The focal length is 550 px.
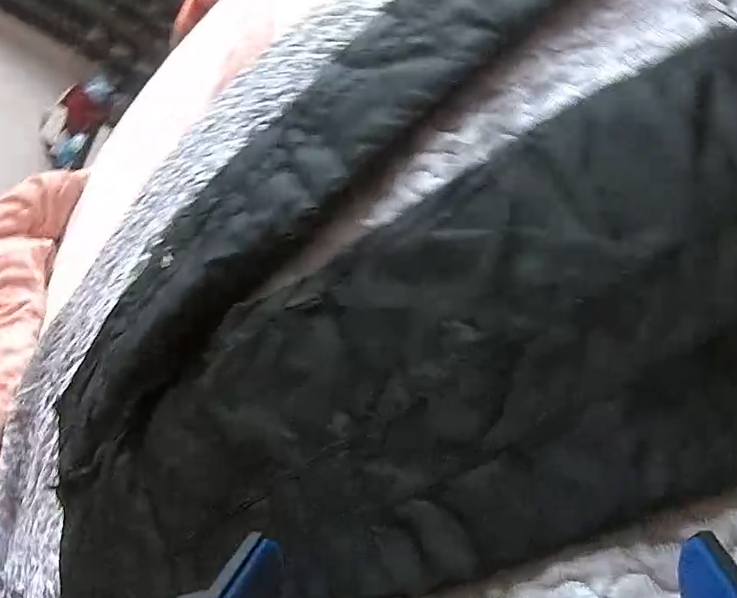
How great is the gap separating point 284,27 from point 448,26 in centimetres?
47.5

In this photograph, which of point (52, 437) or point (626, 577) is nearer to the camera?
point (626, 577)

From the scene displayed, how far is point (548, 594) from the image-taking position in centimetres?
18.2

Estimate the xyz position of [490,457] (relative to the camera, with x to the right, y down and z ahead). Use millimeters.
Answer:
(50, 66, 218)

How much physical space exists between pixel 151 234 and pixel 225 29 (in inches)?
25.06

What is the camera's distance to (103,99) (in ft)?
7.800

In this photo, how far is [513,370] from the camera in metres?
0.223

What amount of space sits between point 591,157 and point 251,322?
0.237 metres

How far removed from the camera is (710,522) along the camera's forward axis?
0.507 feet

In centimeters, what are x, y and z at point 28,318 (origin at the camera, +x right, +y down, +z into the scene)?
(-84.3, 0.6, 115.7)

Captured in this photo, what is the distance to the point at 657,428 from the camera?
0.174 m

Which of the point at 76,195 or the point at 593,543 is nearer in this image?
the point at 593,543

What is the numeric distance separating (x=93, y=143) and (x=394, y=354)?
2.418 m

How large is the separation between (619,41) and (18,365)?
3.967 feet

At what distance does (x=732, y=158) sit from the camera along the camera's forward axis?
0.593ft

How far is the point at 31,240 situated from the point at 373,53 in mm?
1299

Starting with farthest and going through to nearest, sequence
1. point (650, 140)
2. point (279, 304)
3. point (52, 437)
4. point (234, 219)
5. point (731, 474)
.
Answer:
1. point (52, 437)
2. point (234, 219)
3. point (279, 304)
4. point (650, 140)
5. point (731, 474)

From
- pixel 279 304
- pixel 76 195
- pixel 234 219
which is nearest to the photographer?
pixel 279 304

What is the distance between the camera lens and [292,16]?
0.753 m

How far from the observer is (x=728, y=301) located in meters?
0.167

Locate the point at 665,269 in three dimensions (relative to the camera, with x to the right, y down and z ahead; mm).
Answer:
(113, -15, 188)

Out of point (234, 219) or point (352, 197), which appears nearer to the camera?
point (352, 197)

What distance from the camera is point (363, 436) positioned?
0.269 meters
